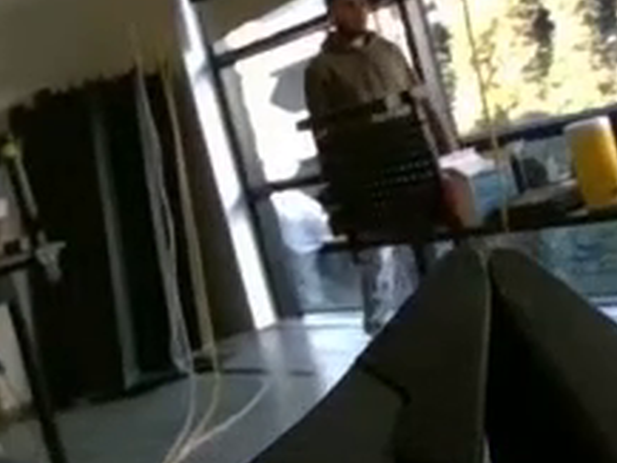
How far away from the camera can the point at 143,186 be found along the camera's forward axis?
5046mm

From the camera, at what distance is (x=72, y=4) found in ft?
15.738

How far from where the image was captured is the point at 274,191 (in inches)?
207.75

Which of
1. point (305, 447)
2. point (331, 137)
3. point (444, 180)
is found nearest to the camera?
point (305, 447)

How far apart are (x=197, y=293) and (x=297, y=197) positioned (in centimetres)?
75.7

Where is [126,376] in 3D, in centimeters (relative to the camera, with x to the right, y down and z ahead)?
(-93.4, 74.4, 503.8)

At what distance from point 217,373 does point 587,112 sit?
2.442m

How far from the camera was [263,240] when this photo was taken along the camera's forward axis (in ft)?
17.918

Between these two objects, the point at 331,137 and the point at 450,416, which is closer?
the point at 450,416

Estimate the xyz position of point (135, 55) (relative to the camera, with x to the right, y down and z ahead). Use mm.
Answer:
(-923, -953, 5004)

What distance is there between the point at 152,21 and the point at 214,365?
1916 millimetres

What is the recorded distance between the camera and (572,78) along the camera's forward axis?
12.108 feet

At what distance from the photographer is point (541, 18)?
3710 millimetres

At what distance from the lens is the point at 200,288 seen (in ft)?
17.184

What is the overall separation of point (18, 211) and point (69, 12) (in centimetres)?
179.1

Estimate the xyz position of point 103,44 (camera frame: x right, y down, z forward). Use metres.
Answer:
(-1.068, -0.994, 4.907)

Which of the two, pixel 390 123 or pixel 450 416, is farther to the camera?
pixel 390 123

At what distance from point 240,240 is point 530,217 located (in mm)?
3142

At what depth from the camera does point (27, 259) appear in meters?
3.369

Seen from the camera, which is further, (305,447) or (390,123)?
(390,123)

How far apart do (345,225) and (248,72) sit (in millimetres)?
2340

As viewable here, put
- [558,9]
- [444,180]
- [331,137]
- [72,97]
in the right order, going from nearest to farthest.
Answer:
[444,180] → [331,137] → [558,9] → [72,97]

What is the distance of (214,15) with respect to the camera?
16.791 ft
